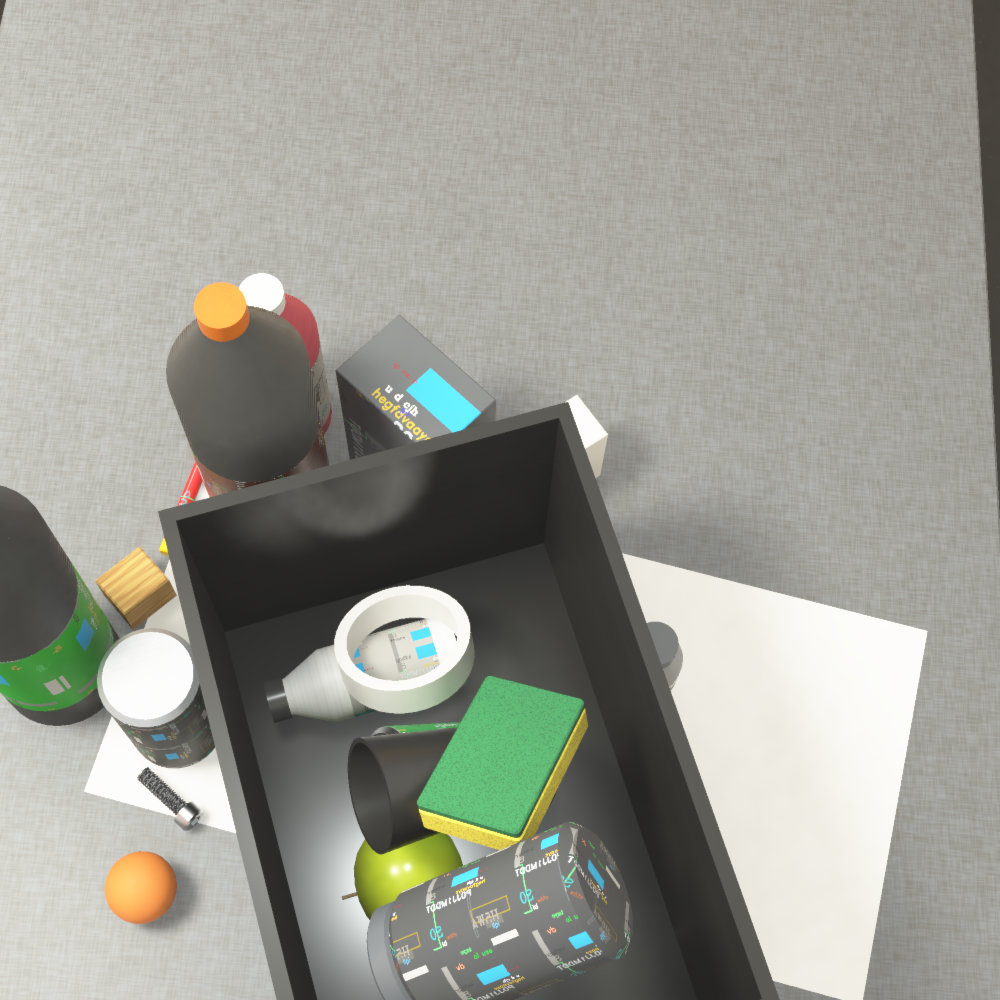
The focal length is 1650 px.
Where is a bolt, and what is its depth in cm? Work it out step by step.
Location: (171, 800)
Edges: (142, 770), (196, 823)
Size in the image = √((196 - 142)² + (823 - 770)²) = 76 px
Real size ≈ 5.5 cm
Depth = focal length · real size / size in the image = 1650 · 5.5 / 76 = 119.4 cm
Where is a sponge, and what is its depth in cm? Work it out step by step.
Location: (503, 764)
Edges: (465, 839), (540, 688)
Size in the image = √((540 - 465)² + (839 - 688)²) = 169 px
Real size ≈ 10.5 cm
Depth = focal length · real size / size in the image = 1650 · 10.5 / 169 = 102.5 cm
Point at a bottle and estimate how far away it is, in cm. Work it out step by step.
Location: (244, 393)
Edges: (173, 400), (309, 364)
Size in the image = √((309 - 173)² + (400 - 364)²) = 141 px
Real size ≈ 8.5 cm
Depth = focal length · real size / size in the image = 1650 · 8.5 / 141 = 99.5 cm
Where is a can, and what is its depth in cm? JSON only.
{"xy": [156, 697], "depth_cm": 105.2}
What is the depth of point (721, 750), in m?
1.170
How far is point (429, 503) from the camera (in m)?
1.088
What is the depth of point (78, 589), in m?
1.047
